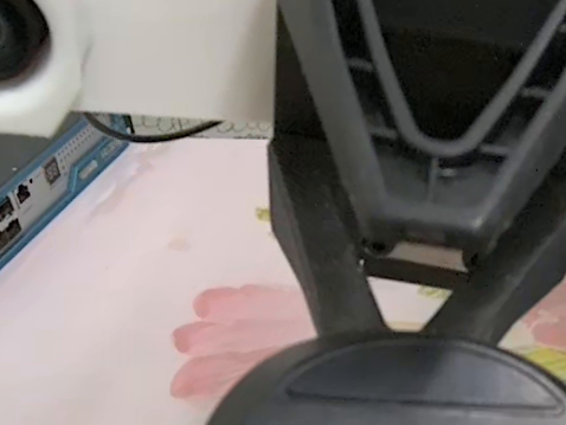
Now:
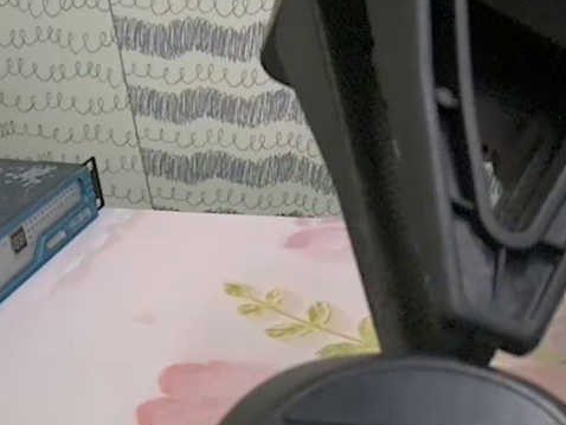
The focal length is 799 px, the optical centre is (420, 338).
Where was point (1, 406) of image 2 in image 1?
[43, 333]
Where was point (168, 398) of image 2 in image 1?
[204, 321]
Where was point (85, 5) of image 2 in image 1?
out of view
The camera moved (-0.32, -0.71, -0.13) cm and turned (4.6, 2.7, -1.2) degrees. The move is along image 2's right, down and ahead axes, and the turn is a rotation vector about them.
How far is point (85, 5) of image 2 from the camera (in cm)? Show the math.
Same point in image 1: out of view, so can't triangulate
Depth by eye ≈ 68.6 cm
